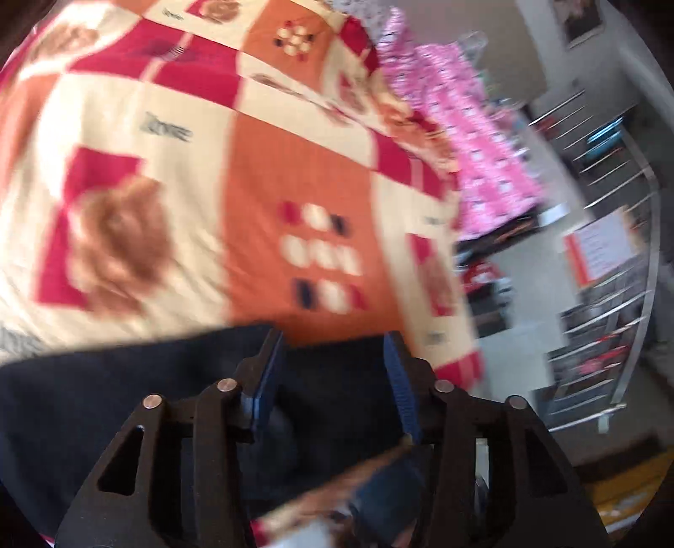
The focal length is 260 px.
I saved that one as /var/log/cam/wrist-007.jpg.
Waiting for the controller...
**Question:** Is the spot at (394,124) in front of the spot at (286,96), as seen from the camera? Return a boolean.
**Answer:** false

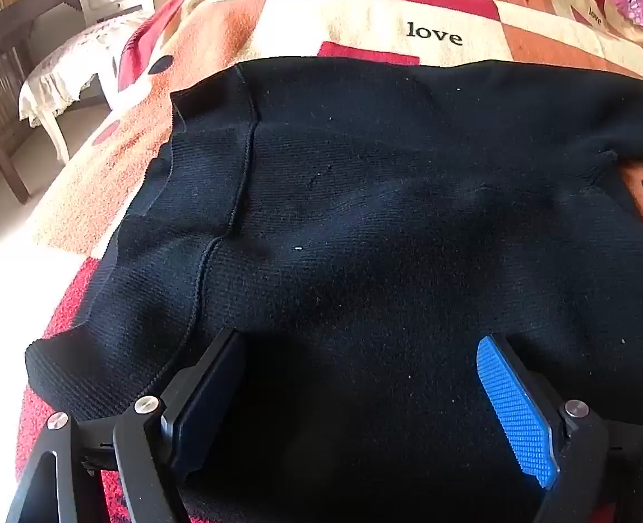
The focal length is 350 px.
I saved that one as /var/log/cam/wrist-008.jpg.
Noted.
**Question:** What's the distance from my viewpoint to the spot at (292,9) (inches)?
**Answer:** approx. 11.3 in

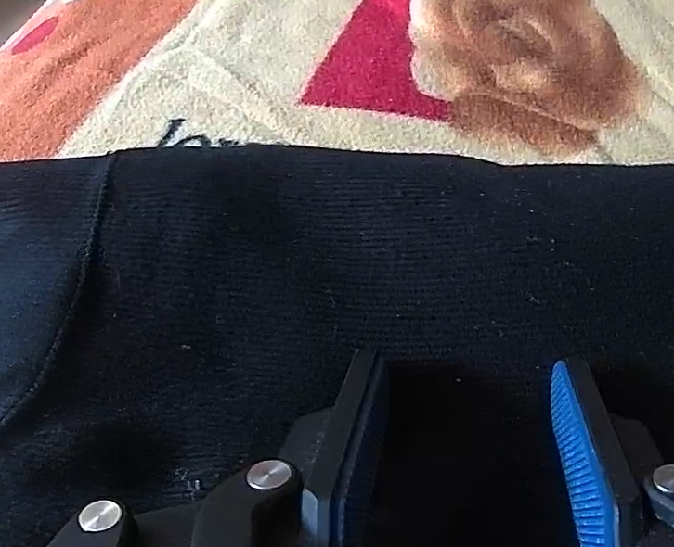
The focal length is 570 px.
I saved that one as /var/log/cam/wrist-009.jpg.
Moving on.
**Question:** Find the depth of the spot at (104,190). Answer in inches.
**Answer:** approx. 5.7 in

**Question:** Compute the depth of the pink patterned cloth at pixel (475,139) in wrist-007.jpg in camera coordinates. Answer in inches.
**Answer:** approx. 34.6 in

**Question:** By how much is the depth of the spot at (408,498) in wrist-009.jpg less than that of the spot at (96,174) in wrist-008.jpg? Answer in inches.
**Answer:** 3.6 in

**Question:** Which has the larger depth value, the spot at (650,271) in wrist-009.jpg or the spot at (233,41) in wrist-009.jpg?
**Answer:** the spot at (233,41) in wrist-009.jpg

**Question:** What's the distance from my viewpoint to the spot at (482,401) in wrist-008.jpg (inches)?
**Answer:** approx. 3.7 in

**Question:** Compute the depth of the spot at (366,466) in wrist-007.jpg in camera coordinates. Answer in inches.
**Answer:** approx. 9.0 in

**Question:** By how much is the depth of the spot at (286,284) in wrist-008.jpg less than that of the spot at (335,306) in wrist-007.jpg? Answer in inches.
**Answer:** 7.2 in

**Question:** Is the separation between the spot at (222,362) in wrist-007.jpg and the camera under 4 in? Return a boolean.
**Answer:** false

